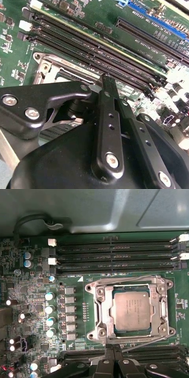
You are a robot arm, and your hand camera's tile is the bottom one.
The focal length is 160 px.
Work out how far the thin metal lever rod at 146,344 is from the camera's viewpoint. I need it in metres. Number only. 0.177
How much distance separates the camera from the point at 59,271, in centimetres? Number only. 17.4
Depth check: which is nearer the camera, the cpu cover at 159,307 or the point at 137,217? point at 137,217
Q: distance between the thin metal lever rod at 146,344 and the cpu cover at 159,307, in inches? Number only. 1.8
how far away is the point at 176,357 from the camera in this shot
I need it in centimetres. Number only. 17.3
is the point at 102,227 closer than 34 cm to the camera yes
